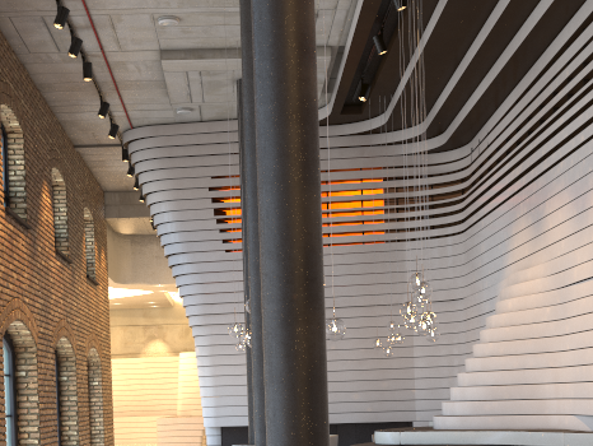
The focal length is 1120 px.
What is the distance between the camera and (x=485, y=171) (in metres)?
17.4

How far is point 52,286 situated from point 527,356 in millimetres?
7878

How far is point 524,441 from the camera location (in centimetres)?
1255

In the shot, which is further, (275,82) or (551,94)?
(551,94)

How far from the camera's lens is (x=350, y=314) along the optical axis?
19.1 metres

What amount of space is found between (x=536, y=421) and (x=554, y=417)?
26 centimetres

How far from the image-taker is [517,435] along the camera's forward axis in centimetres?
1268

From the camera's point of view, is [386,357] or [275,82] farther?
[386,357]

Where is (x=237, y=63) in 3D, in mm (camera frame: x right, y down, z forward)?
(-821, -2161, 16037)

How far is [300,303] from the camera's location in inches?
256

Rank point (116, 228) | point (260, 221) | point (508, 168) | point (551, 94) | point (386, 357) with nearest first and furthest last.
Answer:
point (260, 221)
point (551, 94)
point (508, 168)
point (386, 357)
point (116, 228)

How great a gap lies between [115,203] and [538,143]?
13.7 metres

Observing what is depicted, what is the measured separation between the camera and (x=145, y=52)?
15.9 metres

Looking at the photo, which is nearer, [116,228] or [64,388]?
[64,388]

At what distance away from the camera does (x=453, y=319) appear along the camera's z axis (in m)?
18.5

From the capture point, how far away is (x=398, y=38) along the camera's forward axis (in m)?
15.1

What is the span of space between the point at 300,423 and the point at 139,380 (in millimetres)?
31883

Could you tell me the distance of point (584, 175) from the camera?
1209 centimetres

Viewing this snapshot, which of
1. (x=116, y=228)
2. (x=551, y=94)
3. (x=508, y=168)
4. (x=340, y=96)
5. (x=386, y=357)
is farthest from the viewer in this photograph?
(x=116, y=228)

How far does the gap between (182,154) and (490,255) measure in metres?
6.02

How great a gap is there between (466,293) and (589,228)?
6331mm

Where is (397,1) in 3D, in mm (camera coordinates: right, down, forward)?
(1138, -2449, 13290)

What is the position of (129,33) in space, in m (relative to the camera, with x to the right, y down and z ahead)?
(-2.17, -2.40, 15.07)
